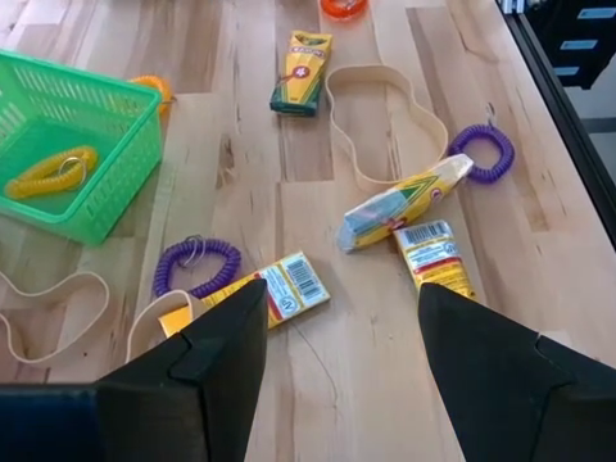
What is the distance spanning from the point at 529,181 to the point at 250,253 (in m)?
0.211

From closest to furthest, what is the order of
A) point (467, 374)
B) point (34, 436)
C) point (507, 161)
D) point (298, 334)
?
1. point (34, 436)
2. point (467, 374)
3. point (298, 334)
4. point (507, 161)

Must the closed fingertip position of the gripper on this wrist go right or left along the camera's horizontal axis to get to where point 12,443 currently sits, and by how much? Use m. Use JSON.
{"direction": "left", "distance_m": 0.035}

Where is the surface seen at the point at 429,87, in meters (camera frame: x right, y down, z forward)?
(0.106, -0.125, 0.363)

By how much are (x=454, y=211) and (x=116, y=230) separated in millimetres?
239

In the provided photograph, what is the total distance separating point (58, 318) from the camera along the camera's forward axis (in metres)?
0.258

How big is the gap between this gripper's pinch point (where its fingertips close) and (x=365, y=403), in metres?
0.144

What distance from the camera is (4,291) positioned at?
0.268 m

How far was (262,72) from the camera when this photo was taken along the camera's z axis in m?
0.376

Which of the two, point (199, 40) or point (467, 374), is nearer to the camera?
point (467, 374)

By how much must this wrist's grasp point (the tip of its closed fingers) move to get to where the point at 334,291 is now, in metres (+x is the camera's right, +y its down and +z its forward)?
(0.007, 0.019, 0.155)

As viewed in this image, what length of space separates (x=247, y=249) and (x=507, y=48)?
31.3 centimetres

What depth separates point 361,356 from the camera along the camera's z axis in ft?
0.798

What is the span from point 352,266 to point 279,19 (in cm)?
28.4

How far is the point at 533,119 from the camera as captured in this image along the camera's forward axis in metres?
0.340

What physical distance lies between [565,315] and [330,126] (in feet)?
0.701

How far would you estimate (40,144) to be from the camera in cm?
33.1

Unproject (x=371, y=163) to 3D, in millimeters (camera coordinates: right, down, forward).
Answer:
(49, -52, 319)

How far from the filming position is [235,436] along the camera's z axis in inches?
2.95

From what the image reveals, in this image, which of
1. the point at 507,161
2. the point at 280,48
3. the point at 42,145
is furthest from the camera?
the point at 280,48

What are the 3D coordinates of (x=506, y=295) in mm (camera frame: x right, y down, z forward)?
(125, 41, 261)

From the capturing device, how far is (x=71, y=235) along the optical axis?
0.261m

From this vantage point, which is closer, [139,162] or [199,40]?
[139,162]

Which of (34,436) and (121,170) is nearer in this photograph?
(34,436)

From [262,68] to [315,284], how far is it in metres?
0.225

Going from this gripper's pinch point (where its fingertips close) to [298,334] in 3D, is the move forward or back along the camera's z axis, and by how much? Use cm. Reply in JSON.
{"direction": "forward", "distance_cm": 14.1}

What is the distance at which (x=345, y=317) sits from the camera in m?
0.256
